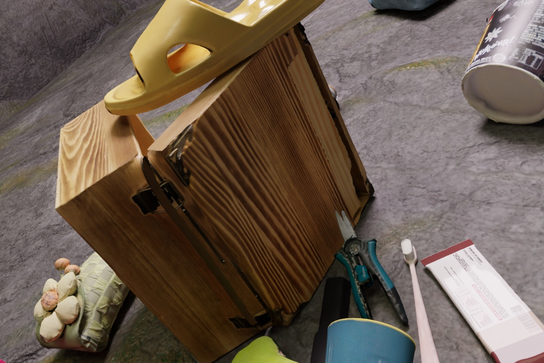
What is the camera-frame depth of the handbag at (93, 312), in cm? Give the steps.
Opposite edges: (94, 252), (94, 352)
Physical span across the view ≈ 14.9 cm
Span in the image = 352 − 252 = 100 px
Focal length ≈ 460 px
Depth = focal length × physical span / span in the image = 460 × 14.9 / 100 = 68.5 cm
